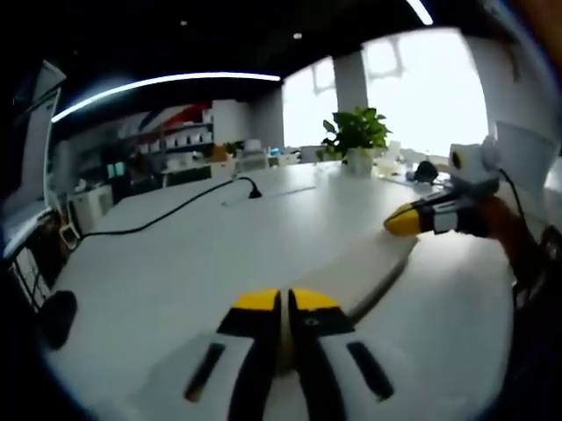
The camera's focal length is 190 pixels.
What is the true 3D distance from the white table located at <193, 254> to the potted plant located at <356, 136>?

approx. 90.8 cm

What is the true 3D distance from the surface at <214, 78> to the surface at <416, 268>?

approx. 515.0 cm

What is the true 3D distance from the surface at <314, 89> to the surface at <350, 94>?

approx. 93.3 cm

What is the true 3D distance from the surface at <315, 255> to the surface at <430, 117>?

approx. 254.3 cm

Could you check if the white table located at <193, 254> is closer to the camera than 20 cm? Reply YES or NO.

NO

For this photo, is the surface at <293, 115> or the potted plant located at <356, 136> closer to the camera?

the potted plant located at <356, 136>

